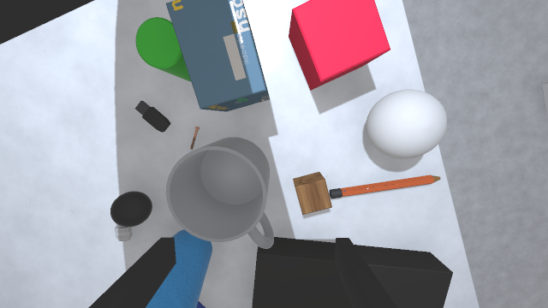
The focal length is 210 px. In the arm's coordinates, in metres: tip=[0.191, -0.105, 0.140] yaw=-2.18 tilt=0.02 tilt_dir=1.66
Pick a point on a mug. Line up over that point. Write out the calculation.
Mug: at (222, 192)
Where the gripper would land: (263, 202)
Offset right in the image: about -0.054 m
Offset up in the image: about -0.018 m (measured in the arm's xy plane; from this camera angle, the point appears above the landing spot)
Image right, in the arm's axes = (cos(yaw), sin(yaw)) = (cos(-2.18), sin(-2.18)) = (-0.572, -0.820)
Image up, in the arm's axes = (-sin(yaw), cos(yaw)) = (0.820, -0.572)
Move = offset right * image right + offset up * image up = -0.054 * (-0.572, -0.820) + (-0.018) * (0.820, -0.572) = (0.016, 0.055) m
Target = tip + move = (0.191, -0.105) + (0.016, 0.055) = (0.207, -0.050) m
Distance to move = sqrt(0.016^2 + 0.055^2) = 0.057 m
Lined up before the move (within 0.02 m)? 0.057 >= 0.02, so no
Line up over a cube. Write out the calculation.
Cube: at (312, 192)
Where the gripper would land: (263, 202)
Offset right in the image: about 0.048 m
Offset up in the image: about -0.008 m (measured in the arm's xy plane; from this camera angle, the point appears above the landing spot)
Image right, in the arm's axes = (cos(yaw), sin(yaw)) = (cos(-2.18), sin(-2.18)) = (-0.572, -0.820)
Image up, in the arm's axes = (-sin(yaw), cos(yaw)) = (0.820, -0.572)
Move = offset right * image right + offset up * image up = 0.048 * (-0.572, -0.820) + (-0.008) * (0.820, -0.572) = (-0.034, -0.035) m
Target = tip + move = (0.191, -0.105) + (-0.034, -0.035) = (0.157, -0.140) m
Distance to move = sqrt((-0.034)^2 + (-0.035)^2) = 0.049 m
Lined up before the move (within 0.02 m)? 0.049 >= 0.02, so no
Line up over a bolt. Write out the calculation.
Bolt: at (195, 137)
Where the gripper would land: (263, 202)
Offset right in the image: about -0.083 m
Offset up in the image: about 0.047 m
Image right, in the arm's axes = (cos(yaw), sin(yaw)) = (cos(-2.18), sin(-2.18)) = (-0.572, -0.820)
Image up, in the arm's axes = (-sin(yaw), cos(yaw)) = (0.820, -0.572)
Move = offset right * image right + offset up * image up = -0.083 * (-0.572, -0.820) + 0.047 * (0.820, -0.572) = (0.086, 0.041) m
Target = tip + move = (0.191, -0.105) + (0.086, 0.041) = (0.277, -0.064) m
Distance to move = sqrt(0.086^2 + 0.041^2) = 0.095 m
Lined up before the move (within 0.02 m)? 0.095 >= 0.02, so no
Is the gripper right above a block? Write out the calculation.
Block: at (336, 38)
Where the gripper would land: (263, 202)
Offset right in the image: about 0.059 m
Offset up in the image: about 0.132 m
Image right, in the arm's axes = (cos(yaw), sin(yaw)) = (cos(-2.18), sin(-2.18)) = (-0.572, -0.820)
Image up, in the arm's axes = (-sin(yaw), cos(yaw)) = (0.820, -0.572)
Move = offset right * image right + offset up * image up = 0.059 * (-0.572, -0.820) + 0.132 * (0.820, -0.572) = (0.074, -0.124) m
Target = tip + move = (0.191, -0.105) + (0.074, -0.124) = (0.265, -0.229) m
Distance to move = sqrt(0.074^2 + (-0.124)^2) = 0.144 m
Lined up (within 0.02 m)? 0.144 >= 0.02, so no
